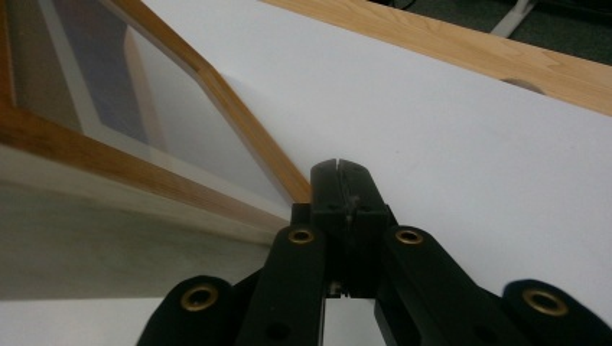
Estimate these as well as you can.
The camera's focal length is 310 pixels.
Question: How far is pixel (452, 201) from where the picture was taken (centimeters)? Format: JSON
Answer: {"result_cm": 21.2}

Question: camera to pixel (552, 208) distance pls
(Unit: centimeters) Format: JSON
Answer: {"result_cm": 20.2}

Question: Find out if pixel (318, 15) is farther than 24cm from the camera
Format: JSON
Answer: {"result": true}

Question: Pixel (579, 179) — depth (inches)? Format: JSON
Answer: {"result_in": 8.3}

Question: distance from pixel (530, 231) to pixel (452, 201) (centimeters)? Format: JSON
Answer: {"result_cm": 4.8}

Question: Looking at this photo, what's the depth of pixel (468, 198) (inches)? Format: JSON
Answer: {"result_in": 8.4}

